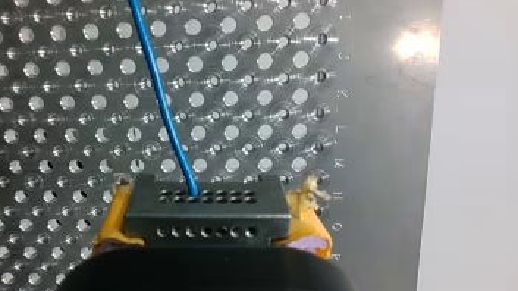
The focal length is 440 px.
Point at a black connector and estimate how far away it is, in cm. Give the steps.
Pixel: (204, 205)
Endpoints: (127, 209), (289, 211)
Apparent size = sqrt((289 - 127)^2 + (211 - 209)^2) = 162 px
True size: about 4.4 cm
Depth = focal length * true size / apparent size = 440 * 4.4 / 162 = 12.0 cm
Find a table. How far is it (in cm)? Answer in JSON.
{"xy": [6, 105], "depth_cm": 27.9}
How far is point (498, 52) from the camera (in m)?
0.24
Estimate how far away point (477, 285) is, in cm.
28.4
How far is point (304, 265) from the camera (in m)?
0.08
